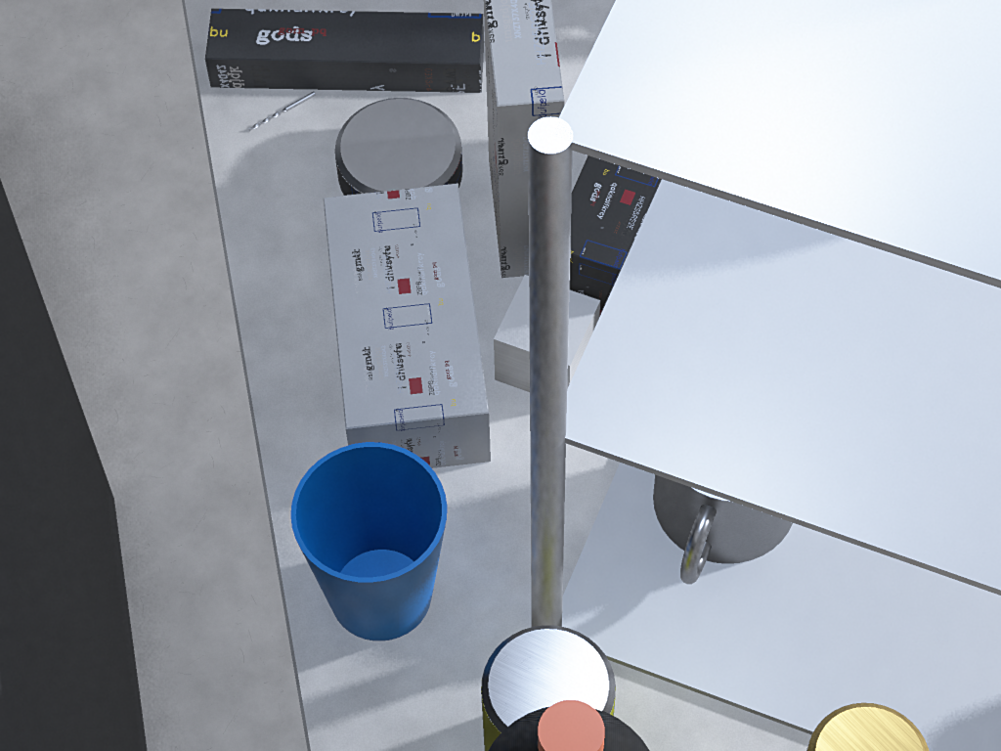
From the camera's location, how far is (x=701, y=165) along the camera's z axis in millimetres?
926

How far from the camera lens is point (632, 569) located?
1.397 metres

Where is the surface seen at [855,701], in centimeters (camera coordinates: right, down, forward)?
(21.1, 19.3, 135.1)

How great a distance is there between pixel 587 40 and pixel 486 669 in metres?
0.537

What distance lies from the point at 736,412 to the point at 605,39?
267 millimetres

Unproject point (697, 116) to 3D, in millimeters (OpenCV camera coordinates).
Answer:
(81, -107, 939)

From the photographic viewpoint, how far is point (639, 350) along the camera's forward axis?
117.9 centimetres

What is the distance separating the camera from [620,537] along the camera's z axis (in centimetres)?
140.8

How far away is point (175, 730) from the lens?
2352mm

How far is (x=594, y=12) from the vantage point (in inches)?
63.83

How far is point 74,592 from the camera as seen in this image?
1955 millimetres

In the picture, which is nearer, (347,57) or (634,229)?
(634,229)

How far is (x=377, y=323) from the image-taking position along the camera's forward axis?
1.419 meters

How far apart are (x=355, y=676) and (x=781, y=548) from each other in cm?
27.3

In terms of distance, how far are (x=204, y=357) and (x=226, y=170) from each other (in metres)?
1.036

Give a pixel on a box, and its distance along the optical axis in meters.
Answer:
[345, 50], 1.565 meters

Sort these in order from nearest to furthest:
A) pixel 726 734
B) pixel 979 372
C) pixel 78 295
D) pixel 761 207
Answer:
pixel 761 207, pixel 979 372, pixel 726 734, pixel 78 295

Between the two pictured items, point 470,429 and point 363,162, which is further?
point 363,162
